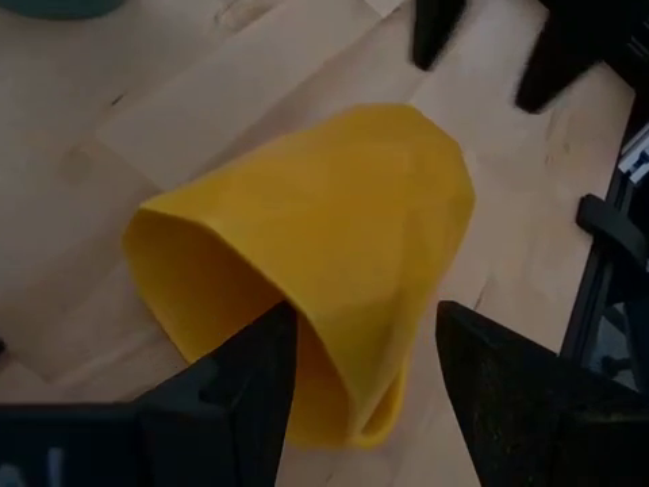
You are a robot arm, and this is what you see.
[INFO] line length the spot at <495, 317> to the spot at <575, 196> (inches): 5.0
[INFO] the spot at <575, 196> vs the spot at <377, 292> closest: spot at <377, 292>
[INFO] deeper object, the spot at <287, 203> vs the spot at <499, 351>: spot at <287, 203>
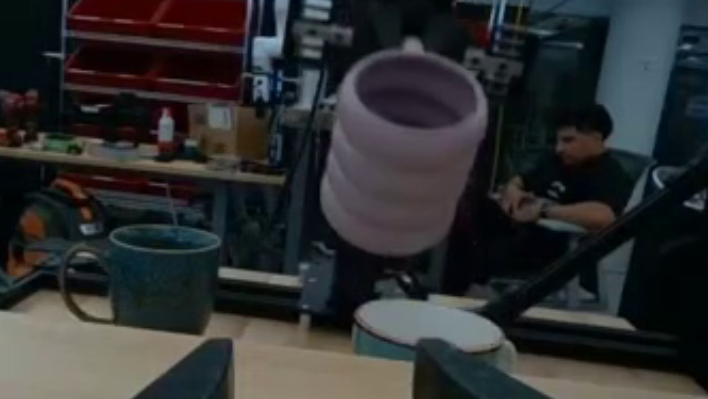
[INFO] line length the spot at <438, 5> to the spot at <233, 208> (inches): 119.7
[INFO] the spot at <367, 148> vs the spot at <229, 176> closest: spot at <367, 148>
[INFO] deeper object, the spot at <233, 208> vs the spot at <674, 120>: spot at <674, 120>
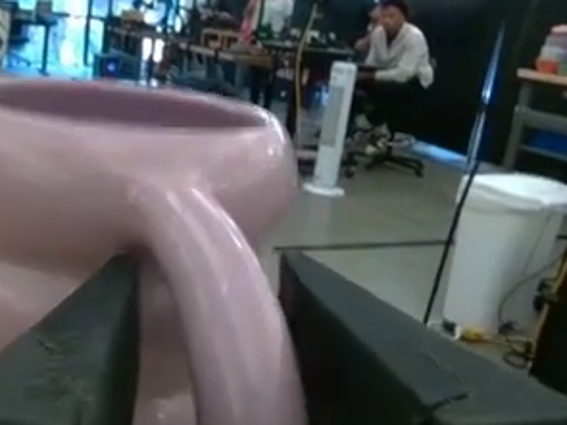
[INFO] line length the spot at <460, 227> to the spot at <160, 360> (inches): 105.8
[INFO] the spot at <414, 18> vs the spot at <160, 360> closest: spot at <160, 360>
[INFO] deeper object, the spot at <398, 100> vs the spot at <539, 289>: spot at <398, 100>
